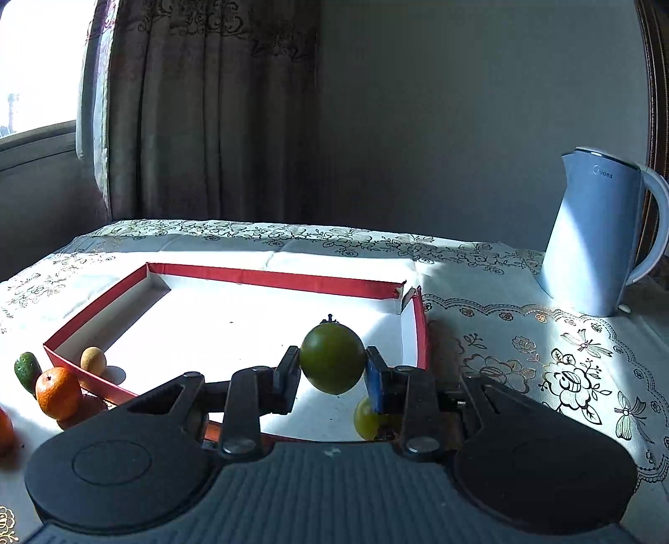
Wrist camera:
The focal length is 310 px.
1. What's the range from the camera to the point at x=317, y=71? Reply in plain English.
The estimated depth of the point at x=317, y=71 from the camera is 108.8 cm.
2. Quick one: depth of the point at x=516, y=114? Reply in plain English.
The point at x=516, y=114 has a depth from the camera of 89.7 cm.
3. Give me the range from the camera to the point at x=501, y=512. Reply in plain English.
The point at x=501, y=512 appears at a camera distance of 3.4 cm.
4. closer one? the point at x=451, y=532 / the point at x=417, y=415
Reply in plain English.
Depth-wise, of the point at x=451, y=532 and the point at x=417, y=415, the nearer is the point at x=451, y=532.
5. The point at x=362, y=93 from the point at x=516, y=114, distance? Reply in plain English.
The point at x=362, y=93 and the point at x=516, y=114 are 60.3 cm apart.
6. does the point at x=362, y=93 sit closer to the lens than the point at x=165, y=168 does
Nope.
